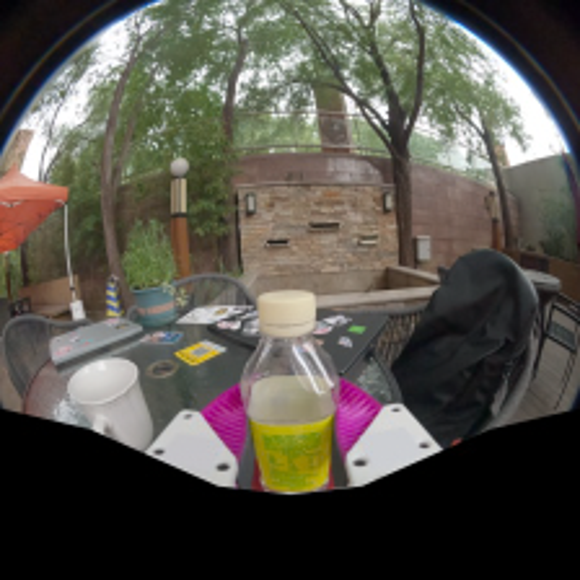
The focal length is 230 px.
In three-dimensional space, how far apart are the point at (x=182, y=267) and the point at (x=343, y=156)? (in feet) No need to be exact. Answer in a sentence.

It's about 10 ft.

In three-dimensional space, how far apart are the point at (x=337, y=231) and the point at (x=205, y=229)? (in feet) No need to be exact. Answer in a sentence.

It's about 7 ft.

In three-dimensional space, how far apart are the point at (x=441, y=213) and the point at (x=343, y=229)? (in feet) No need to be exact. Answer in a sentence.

It's about 7 ft.

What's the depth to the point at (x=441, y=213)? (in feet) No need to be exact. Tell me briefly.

12 ft, roughly.

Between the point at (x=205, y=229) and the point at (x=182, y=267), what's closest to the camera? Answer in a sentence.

The point at (x=182, y=267) is nearer.

